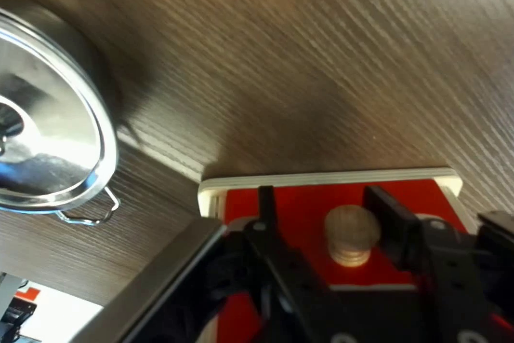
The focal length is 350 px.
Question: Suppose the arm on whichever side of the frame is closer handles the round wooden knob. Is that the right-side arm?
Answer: yes

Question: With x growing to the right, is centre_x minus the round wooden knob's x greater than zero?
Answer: no

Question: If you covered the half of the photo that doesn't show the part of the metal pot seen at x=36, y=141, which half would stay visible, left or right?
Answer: left

